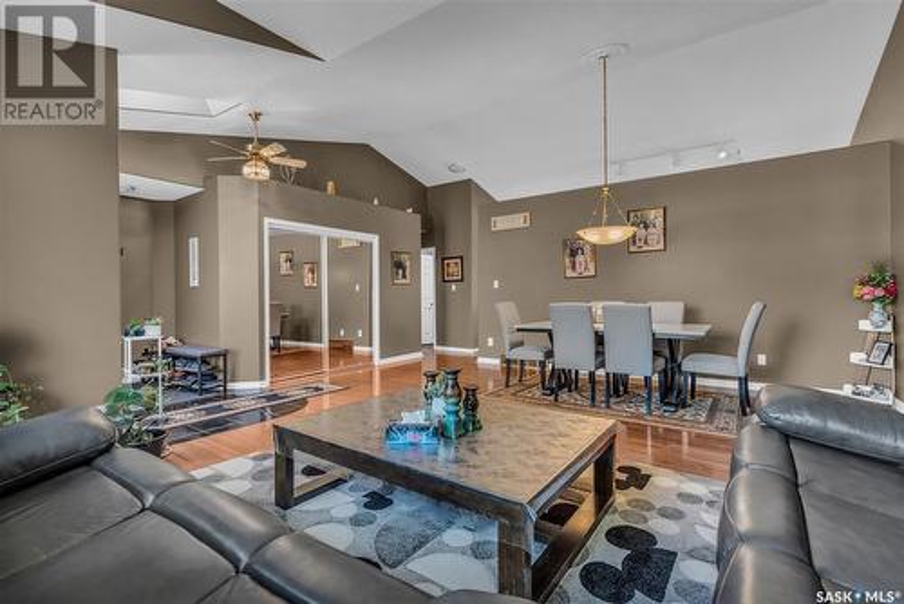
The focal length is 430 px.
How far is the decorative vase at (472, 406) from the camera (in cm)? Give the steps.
Opposite edges: (470, 385), (472, 433)
Actual span ≈ 22.3 cm
Apparent span = √((472 - 470)² + (433 - 385)²) = 48 px
Depth = focal length · actual span / apparent span = 430 · 22.3 / 48 = 199.8 cm
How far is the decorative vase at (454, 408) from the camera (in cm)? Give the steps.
Opposite edges: (452, 369), (452, 438)
Actual span ≈ 30.4 cm
Apparent span = 438 - 369 = 69 px
Depth = focal length · actual span / apparent span = 430 · 30.4 / 69 = 189.4 cm
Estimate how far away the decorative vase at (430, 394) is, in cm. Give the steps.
Opposite edges: (431, 369), (429, 419)
Actual span ≈ 23.1 cm
Apparent span = √((431 - 429)² + (419 - 369)²) = 50 px
Depth = focal length · actual span / apparent span = 430 · 23.1 / 50 = 198.7 cm
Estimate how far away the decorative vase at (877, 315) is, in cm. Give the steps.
Opposite edges: (878, 302), (878, 328)
Actual span ≈ 22.8 cm
Apparent span = 328 - 302 = 26 px
Depth = focal length · actual span / apparent span = 430 · 22.8 / 26 = 377.1 cm
